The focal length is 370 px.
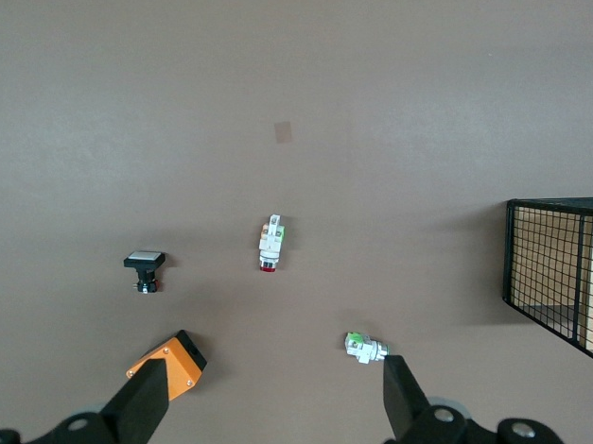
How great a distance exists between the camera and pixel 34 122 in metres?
0.55

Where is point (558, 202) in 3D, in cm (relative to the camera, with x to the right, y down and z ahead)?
(36.5, -2.7, 50.3)

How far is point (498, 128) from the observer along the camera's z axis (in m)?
0.53

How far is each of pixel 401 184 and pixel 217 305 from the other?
340 millimetres

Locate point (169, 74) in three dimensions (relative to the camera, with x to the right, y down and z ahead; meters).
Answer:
(-0.185, -0.216, 0.536)

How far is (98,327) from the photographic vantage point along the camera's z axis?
590 mm

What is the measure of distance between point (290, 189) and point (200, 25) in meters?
0.27

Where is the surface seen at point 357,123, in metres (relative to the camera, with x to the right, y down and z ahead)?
(0.088, -0.144, 0.534)

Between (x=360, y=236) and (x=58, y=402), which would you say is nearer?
(x=360, y=236)

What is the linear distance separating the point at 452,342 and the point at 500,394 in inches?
4.73

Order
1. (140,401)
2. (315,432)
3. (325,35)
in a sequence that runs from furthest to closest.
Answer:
1. (315,432)
2. (325,35)
3. (140,401)

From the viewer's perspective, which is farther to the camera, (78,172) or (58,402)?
(58,402)

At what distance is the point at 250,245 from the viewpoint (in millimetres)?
564

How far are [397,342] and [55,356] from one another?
0.56 m

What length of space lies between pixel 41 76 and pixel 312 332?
0.56 meters

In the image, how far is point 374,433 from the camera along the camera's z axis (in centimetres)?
59.4

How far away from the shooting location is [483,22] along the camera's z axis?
51.0 cm

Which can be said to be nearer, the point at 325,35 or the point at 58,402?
the point at 325,35

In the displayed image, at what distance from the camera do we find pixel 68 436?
9.8 cm

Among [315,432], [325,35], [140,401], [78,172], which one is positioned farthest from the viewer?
[315,432]

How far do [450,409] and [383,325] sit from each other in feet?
1.59

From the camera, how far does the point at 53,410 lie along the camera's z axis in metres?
0.61

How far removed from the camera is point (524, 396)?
0.57 m
